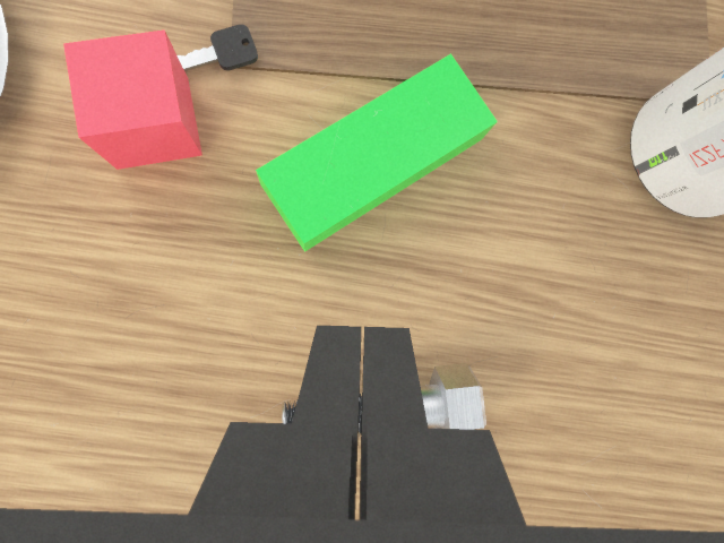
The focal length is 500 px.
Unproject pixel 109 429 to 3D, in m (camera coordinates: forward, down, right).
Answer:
(0.234, 0.073, -0.117)

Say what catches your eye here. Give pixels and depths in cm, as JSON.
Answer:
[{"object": "block", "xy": [376, 152], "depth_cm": 23.5}, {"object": "cube", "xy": [132, 100], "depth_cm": 21.1}, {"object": "key", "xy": [224, 50], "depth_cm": 25.4}]

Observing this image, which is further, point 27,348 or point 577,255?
point 577,255

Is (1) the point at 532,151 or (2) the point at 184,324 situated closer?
(2) the point at 184,324

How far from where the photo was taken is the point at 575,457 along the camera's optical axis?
0.832 ft

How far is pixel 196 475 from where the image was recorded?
0.771ft

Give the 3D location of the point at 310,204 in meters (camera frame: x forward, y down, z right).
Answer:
(0.229, -0.031, -0.023)

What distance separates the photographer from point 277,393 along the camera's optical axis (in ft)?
0.80

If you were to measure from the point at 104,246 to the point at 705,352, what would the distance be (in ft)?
1.02

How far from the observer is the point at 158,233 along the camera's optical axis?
0.25 metres

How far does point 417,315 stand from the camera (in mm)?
254

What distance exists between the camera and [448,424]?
0.722 ft

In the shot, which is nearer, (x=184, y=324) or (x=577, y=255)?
(x=184, y=324)

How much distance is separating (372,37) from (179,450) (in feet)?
0.75

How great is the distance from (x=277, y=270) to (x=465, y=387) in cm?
10.5

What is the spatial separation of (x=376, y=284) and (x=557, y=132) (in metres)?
0.13

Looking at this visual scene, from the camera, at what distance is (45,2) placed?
254mm

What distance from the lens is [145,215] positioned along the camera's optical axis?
24.7 centimetres
